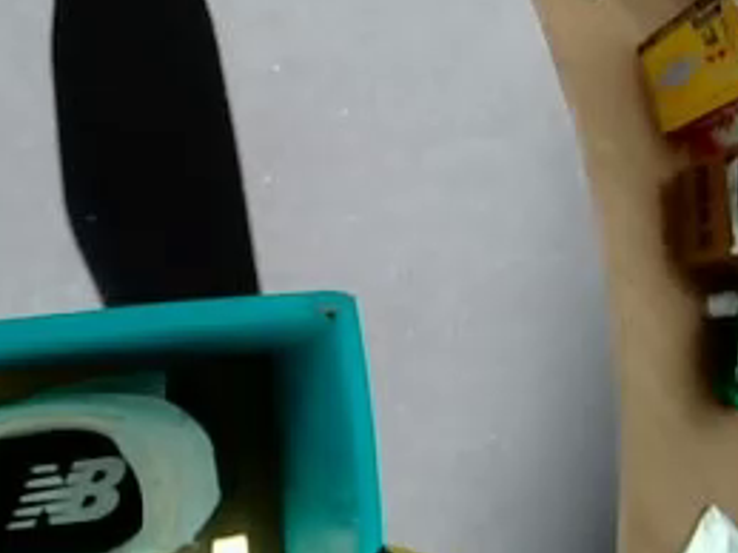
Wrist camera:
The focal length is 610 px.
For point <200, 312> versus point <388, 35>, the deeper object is point <388, 35>.
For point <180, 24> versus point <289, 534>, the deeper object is point <180, 24>.
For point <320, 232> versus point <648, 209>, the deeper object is point <648, 209>.
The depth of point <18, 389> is 0.268 m.
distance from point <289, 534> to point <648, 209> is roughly 1.397 m
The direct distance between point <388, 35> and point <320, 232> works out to 0.144 m.
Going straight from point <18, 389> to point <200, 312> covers 0.165 m.
